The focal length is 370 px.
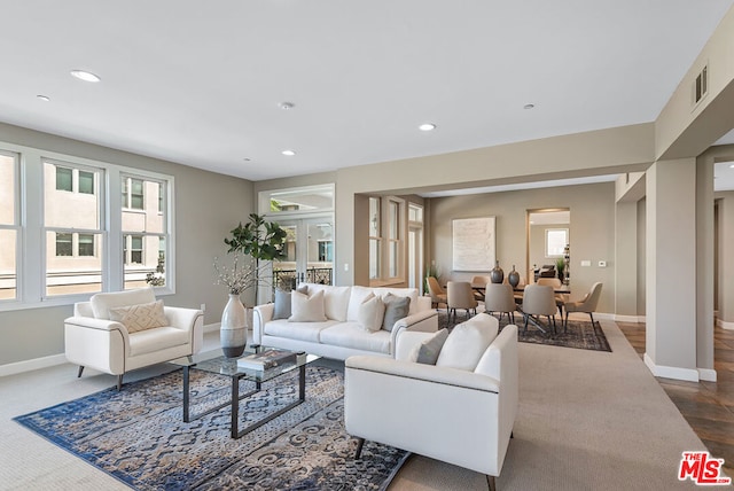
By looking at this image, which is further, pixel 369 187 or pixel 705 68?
pixel 369 187

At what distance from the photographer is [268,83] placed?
310cm

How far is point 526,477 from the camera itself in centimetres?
214

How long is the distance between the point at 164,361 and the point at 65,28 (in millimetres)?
2998

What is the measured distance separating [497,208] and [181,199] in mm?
6501

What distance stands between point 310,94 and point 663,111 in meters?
3.41

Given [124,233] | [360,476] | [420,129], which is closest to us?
[360,476]

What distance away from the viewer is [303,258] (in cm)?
684

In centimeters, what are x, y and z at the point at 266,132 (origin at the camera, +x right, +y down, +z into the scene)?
(-118, -133, 434)

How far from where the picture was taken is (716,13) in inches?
84.6

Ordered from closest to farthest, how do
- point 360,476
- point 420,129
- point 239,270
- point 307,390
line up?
point 360,476 < point 307,390 < point 420,129 < point 239,270

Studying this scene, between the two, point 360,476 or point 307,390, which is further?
point 307,390

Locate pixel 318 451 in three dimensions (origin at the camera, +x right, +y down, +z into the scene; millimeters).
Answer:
(-320, 1353, 2422)

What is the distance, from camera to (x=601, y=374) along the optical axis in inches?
158

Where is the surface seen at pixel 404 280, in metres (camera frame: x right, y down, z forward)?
(0.81, 0.76, 8.04)

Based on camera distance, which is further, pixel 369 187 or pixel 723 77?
pixel 369 187

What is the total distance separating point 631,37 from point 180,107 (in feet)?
12.2

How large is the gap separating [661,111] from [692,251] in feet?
4.79

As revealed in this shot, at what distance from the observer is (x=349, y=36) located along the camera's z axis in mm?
2420

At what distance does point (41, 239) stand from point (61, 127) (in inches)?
51.4

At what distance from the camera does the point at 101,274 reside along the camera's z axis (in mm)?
4859

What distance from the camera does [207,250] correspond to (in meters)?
6.19

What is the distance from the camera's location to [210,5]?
2105 mm
